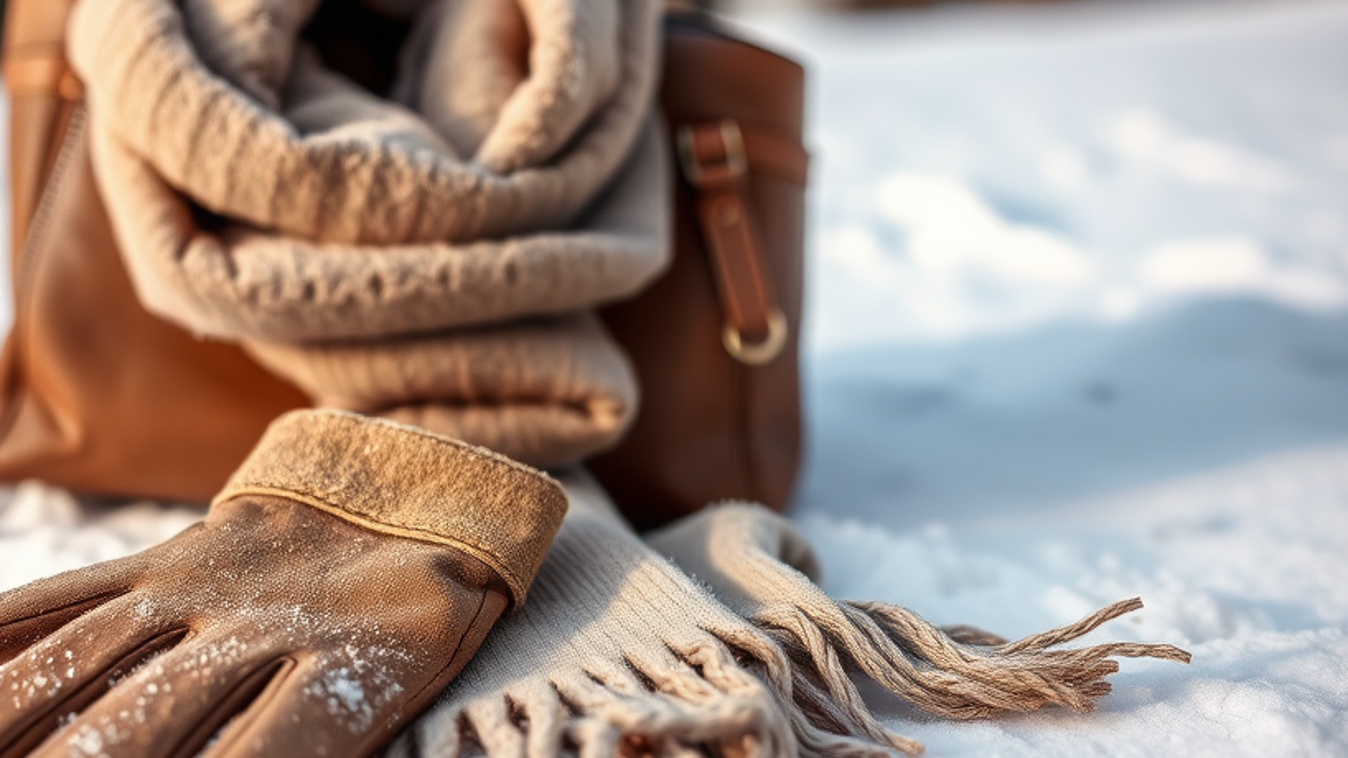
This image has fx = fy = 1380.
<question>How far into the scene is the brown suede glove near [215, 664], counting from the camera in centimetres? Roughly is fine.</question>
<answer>40 cm.</answer>
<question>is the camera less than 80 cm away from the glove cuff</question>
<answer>Yes.</answer>
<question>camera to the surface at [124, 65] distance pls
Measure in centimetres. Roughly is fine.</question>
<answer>57 cm.</answer>
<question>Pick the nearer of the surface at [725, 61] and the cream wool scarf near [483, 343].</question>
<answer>The cream wool scarf near [483, 343].</answer>
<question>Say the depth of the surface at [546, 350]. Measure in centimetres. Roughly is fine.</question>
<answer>57 cm.</answer>
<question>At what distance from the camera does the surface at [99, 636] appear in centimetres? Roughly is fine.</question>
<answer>42 cm.</answer>
